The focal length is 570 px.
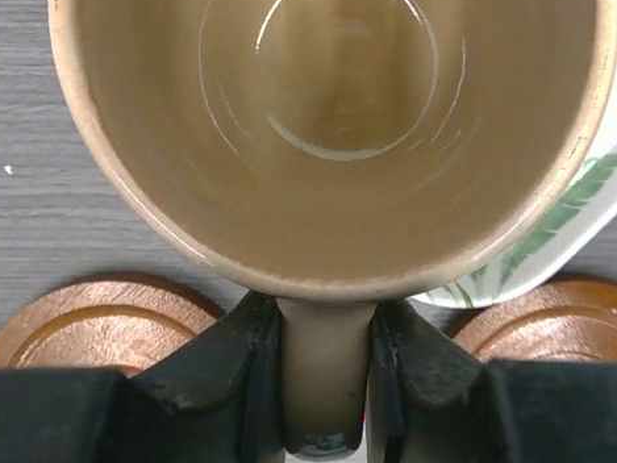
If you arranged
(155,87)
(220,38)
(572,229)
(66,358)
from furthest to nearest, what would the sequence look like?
(66,358) > (572,229) > (220,38) > (155,87)

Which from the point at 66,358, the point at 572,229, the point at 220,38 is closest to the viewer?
the point at 220,38

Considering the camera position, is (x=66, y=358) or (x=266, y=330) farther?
(x=66, y=358)

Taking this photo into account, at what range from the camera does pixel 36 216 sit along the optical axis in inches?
8.36

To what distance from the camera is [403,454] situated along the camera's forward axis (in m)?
0.068

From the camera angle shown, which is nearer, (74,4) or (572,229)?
(74,4)

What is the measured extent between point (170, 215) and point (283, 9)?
84 millimetres

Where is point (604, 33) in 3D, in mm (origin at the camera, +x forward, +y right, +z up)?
(81, 44, 29)

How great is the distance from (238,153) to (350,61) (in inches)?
1.91

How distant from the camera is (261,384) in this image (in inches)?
3.66

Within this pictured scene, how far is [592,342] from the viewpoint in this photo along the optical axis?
0.667ft

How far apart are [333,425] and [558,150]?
7.2 cm

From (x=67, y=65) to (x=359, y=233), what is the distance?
59 millimetres

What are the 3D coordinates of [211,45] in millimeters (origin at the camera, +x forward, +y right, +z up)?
(130, -22, 43)

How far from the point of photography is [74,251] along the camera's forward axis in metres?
0.214

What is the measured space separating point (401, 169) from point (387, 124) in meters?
0.026

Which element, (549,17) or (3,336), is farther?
(3,336)

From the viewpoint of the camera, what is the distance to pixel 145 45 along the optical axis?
0.353 feet

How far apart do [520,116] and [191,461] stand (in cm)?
8.3

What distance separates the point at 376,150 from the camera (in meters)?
0.161

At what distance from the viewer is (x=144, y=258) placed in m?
0.214

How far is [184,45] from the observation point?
0.395 feet

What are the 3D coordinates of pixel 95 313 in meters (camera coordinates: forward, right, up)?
(0.207, -0.076, -0.029)
